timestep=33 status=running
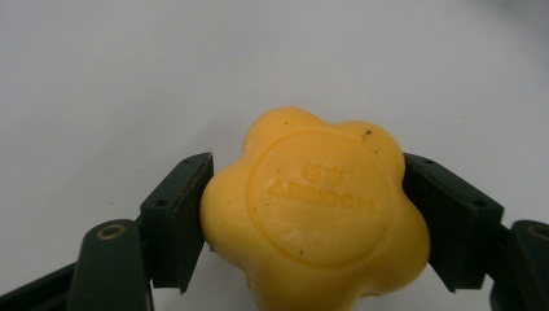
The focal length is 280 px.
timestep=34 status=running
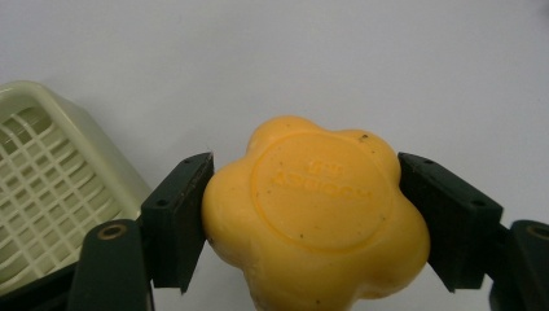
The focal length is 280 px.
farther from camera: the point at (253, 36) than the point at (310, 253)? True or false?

true

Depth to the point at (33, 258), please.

It's about 140 mm away.

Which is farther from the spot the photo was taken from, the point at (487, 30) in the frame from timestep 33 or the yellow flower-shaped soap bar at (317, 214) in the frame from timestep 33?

The farther one is the point at (487, 30) in the frame from timestep 33.

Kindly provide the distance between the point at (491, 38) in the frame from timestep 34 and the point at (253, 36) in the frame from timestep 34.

Estimated: 171 mm.

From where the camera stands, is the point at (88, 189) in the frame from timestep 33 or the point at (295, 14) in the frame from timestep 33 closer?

Closer: the point at (88, 189) in the frame from timestep 33

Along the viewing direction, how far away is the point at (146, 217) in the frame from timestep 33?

Looks like 65 mm.

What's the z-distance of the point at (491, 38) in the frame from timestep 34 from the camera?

The camera is 200 mm from the point at (491, 38) in the frame from timestep 34.

